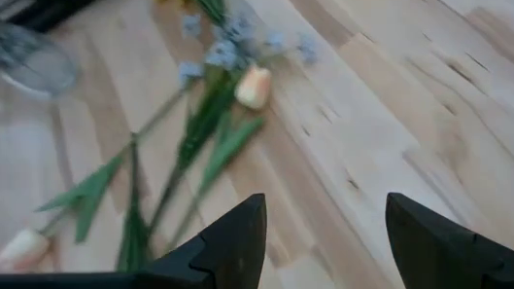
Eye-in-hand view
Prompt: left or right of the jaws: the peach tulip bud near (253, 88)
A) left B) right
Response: A) left

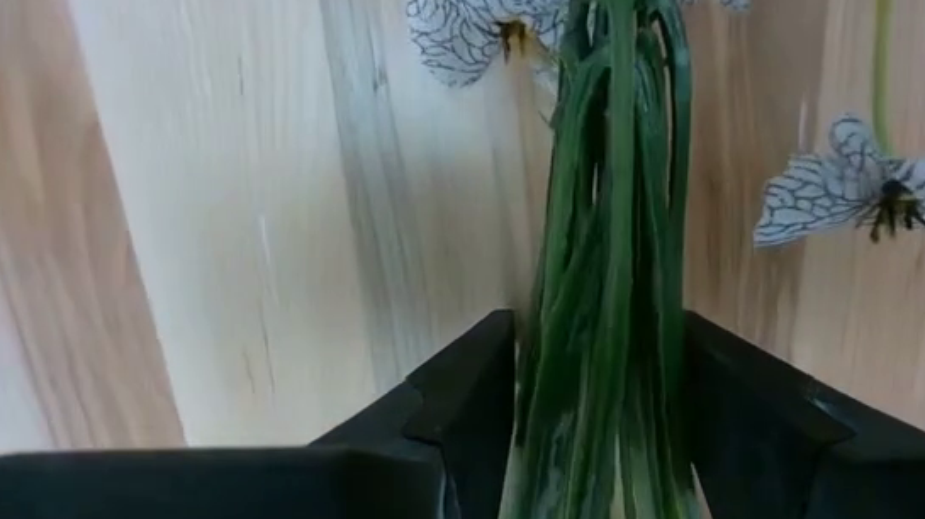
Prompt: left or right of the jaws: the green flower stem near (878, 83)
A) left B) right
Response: B) right

